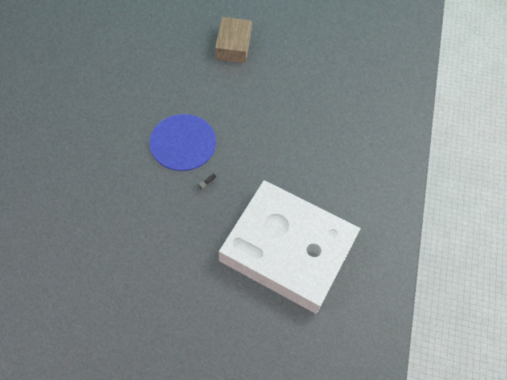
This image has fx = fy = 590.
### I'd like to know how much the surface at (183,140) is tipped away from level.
Roughly 0 degrees.

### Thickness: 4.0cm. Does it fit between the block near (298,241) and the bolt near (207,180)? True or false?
True.

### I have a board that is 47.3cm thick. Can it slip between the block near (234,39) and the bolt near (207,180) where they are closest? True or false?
False.

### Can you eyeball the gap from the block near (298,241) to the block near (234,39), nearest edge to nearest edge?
Roughly 24.1cm.

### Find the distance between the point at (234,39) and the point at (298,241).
Roughly 36.6cm.

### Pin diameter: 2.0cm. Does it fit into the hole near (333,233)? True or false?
False.

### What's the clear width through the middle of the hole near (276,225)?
Roughly 3.4cm.

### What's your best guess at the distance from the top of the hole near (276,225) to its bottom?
Roughly 0.7cm.

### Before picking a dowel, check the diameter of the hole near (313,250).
Roughly 2.0cm.

